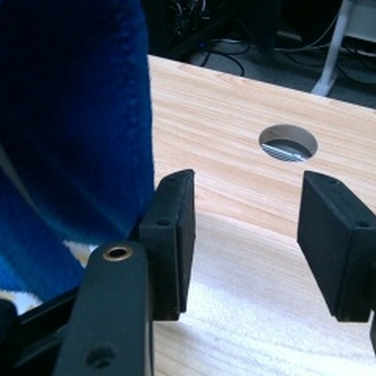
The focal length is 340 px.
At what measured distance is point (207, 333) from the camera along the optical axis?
18.1 cm

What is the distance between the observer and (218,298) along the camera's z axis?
0.19 m

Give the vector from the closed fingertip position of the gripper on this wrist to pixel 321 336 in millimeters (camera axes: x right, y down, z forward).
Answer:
(52, 73, 64)

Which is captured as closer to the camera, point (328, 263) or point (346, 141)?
point (328, 263)

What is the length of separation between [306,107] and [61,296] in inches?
11.81

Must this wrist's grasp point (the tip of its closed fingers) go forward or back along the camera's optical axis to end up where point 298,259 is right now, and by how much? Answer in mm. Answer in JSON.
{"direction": "forward", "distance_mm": 96}

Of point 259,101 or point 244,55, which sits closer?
point 259,101

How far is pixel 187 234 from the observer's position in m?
0.09

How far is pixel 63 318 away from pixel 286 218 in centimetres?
18.5

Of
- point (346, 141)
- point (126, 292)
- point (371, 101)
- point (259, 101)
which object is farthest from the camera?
point (371, 101)

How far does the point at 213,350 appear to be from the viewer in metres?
0.17

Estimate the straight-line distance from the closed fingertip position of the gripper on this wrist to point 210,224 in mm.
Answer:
120

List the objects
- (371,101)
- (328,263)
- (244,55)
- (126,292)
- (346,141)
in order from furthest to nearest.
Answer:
(244,55), (371,101), (346,141), (328,263), (126,292)

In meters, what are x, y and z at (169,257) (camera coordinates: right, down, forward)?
(-0.004, 0.015, 0.076)

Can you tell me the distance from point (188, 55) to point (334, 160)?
1585mm

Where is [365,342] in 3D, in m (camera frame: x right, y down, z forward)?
(0.094, 0.082, 0.171)

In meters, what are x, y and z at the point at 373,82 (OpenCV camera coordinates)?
(0.868, -0.495, 1.509)

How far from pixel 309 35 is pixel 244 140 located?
170.9 cm

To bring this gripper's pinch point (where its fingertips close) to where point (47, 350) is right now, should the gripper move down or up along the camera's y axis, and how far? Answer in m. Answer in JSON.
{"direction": "down", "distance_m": 0.022}

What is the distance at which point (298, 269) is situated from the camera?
202 millimetres

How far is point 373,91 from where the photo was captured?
1463 millimetres

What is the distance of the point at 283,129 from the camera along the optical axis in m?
0.30

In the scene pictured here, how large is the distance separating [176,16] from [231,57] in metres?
0.35

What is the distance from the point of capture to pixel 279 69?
1.62 metres

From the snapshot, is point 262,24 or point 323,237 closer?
point 323,237

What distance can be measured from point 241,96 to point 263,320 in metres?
0.22

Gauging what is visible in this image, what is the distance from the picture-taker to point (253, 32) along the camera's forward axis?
5.099 ft
